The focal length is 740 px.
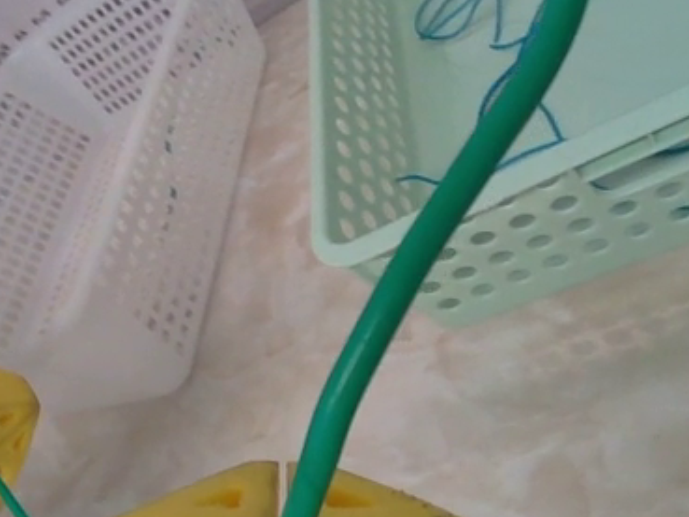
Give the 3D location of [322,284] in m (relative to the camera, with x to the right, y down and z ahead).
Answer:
(-0.012, 0.013, 0.379)

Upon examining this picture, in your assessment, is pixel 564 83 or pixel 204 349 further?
pixel 204 349

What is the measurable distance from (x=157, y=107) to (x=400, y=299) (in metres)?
0.33

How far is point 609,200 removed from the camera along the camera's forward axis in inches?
9.66

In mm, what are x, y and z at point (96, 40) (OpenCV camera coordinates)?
(-200, -176, 569)

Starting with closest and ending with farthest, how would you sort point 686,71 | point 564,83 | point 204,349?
point 686,71
point 564,83
point 204,349

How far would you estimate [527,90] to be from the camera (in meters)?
0.06

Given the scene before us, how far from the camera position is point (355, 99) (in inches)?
13.46

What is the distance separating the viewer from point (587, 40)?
1.157ft

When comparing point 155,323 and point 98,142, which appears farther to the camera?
point 98,142

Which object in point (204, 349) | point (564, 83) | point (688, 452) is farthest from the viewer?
point (204, 349)

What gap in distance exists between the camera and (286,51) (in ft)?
1.74

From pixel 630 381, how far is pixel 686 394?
0.060 ft

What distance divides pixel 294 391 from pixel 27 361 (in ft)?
0.40

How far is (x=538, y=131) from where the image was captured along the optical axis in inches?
13.46

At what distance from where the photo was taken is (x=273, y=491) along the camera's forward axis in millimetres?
83

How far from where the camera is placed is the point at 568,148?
0.722ft

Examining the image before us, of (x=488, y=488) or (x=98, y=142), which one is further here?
(x=98, y=142)

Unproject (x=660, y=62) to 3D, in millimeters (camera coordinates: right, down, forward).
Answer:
(134, -84, 321)

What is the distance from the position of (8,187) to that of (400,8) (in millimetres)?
328

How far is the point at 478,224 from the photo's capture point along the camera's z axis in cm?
25.2

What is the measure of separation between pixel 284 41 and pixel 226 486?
49.2cm

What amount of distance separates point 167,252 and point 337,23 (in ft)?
0.48
